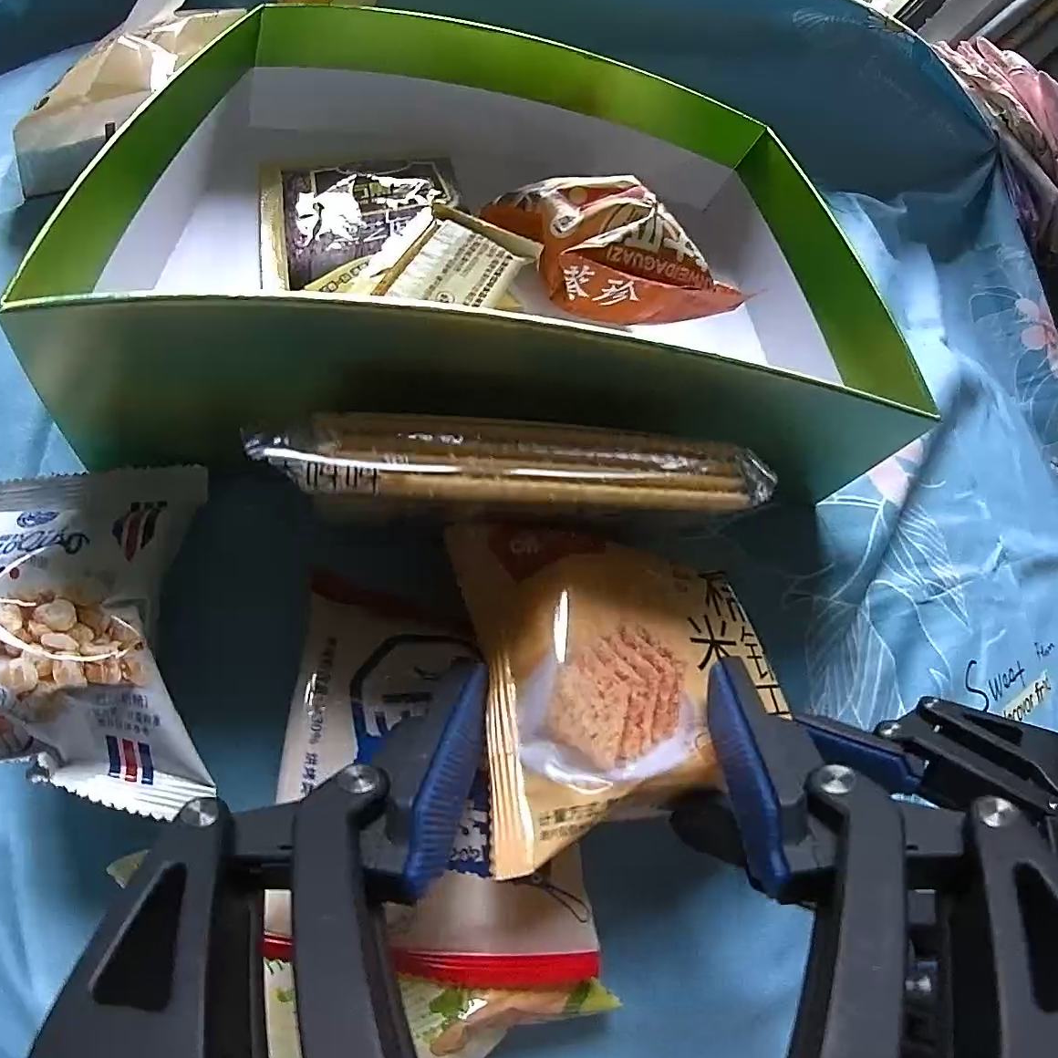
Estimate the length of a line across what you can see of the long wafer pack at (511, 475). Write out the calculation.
Physical span ≈ 1.8 cm
Endpoints: (510, 508), (513, 420)
Span in pixels = √((513 − 510)² + (508 − 420)²) = 88 px
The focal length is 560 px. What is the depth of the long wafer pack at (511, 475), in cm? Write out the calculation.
Depth = focal length × physical span / span in pixels = 560 × 1.8 / 88 = 11.5 cm
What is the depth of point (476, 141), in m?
0.23
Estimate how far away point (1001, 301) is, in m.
0.49
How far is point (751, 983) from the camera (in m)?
0.13
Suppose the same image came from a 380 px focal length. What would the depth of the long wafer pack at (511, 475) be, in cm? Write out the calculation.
Depth = focal length × physical span / span in pixels = 380 × 1.8 / 88 = 7.8 cm
